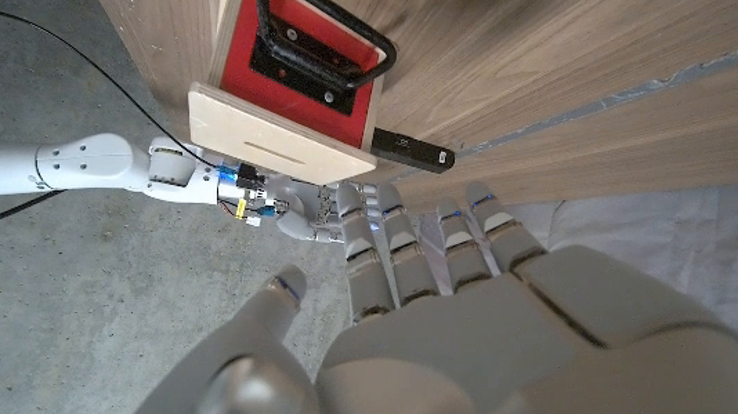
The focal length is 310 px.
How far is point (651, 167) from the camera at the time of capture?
0.389 metres

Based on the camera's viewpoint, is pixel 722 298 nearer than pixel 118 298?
Yes

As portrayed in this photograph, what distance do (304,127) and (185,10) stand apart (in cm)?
18.8

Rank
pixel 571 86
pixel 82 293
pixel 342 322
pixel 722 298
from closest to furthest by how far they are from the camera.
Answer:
pixel 571 86 → pixel 722 298 → pixel 82 293 → pixel 342 322

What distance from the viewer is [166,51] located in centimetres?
40.1

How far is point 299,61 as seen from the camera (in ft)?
0.797

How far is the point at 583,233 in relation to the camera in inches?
20.87

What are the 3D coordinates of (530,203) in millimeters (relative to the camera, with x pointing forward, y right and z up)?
(648, 347, 6)

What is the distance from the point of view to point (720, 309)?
0.350m

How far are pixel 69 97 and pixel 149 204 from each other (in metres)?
0.286

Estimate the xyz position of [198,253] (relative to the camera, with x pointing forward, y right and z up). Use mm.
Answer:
(875, -474, -121)

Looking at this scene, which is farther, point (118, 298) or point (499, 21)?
point (118, 298)

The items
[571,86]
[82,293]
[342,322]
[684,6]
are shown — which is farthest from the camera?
[342,322]

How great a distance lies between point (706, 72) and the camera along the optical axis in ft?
0.765

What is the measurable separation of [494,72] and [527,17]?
0.065 m

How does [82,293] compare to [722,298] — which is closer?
[722,298]

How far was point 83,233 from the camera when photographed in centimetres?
78.2

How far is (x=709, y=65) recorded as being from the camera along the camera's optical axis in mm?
227

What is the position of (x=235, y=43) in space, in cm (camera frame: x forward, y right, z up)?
(23.0, -9.4, 10.6)

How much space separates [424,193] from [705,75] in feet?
1.827

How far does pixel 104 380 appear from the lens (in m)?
0.783

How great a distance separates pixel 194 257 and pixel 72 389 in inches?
15.06

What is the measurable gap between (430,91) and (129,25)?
341 mm
